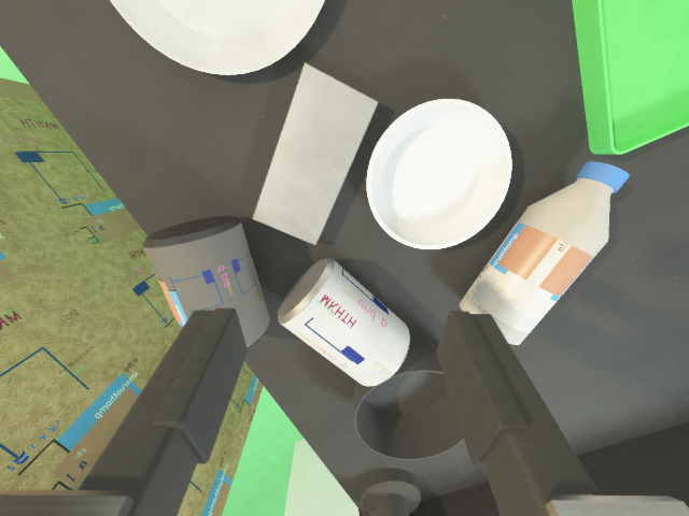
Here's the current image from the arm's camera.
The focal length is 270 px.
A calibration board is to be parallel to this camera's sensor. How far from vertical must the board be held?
69°.
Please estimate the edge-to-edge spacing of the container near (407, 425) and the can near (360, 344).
0.5 cm.
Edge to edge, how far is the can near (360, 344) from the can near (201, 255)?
1.3 cm.
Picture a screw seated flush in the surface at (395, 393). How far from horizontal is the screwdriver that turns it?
90°.
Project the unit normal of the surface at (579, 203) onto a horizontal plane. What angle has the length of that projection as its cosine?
39°.
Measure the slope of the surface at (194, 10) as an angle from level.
0°.
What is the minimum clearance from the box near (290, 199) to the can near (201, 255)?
1.0 cm.
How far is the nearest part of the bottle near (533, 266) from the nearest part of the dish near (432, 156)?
2.5 cm.
